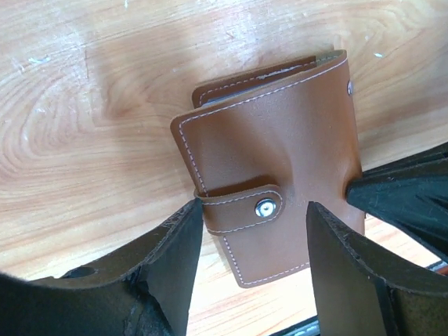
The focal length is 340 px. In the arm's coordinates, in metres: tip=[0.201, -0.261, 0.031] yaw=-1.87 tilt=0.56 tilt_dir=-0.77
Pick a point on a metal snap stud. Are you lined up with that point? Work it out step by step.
Metal snap stud: pixel (266, 205)
Where the gripper would land: (251, 203)
Offset right in the image ≈ 0.007 m
Offset up in the image ≈ -0.002 m
Image right, in the arm's axes = (cos(yaw), sin(yaw)) = (cos(-1.87), sin(-1.87)) = (-0.295, -0.956)
Image up, in the arm's axes = (-sin(yaw), cos(yaw)) = (0.956, -0.295)
Move = offset right · image right + offset up · image up = 0.007 · (-0.295, -0.956) + (-0.002) · (0.956, -0.295) = (-0.004, -0.006) m
Goal = tip + move = (0.201, -0.261) + (-0.004, -0.006) = (0.197, -0.267) m
Distance to move = √((-0.004)² + (-0.006)²) = 0.007 m
Lined up (within 0.02 m)? 0.007 < 0.02, so yes
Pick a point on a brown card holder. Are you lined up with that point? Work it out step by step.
Brown card holder: pixel (266, 135)
Where the gripper would land: (251, 203)
Offset right in the image ≈ 0.007 m
Offset up in the image ≈ 0.031 m
Image right, in the arm's axes = (cos(yaw), sin(yaw)) = (cos(-1.87), sin(-1.87)) = (-0.295, -0.956)
Image up, in the arm's axes = (-sin(yaw), cos(yaw)) = (0.956, -0.295)
Move = offset right · image right + offset up · image up = 0.007 · (-0.295, -0.956) + 0.031 · (0.956, -0.295) = (0.028, -0.016) m
Goal = tip + move = (0.201, -0.261) + (0.028, -0.016) = (0.229, -0.277) m
Distance to move = √(0.028² + (-0.016)²) = 0.032 m
Lined up (within 0.02 m)? 0.032 ≥ 0.02, so no
